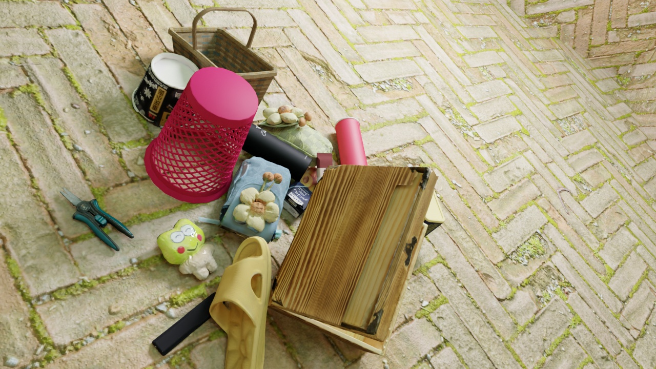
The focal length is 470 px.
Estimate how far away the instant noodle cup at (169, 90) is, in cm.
100.3
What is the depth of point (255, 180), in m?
0.884
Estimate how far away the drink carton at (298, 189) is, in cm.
107.6
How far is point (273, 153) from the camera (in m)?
1.002
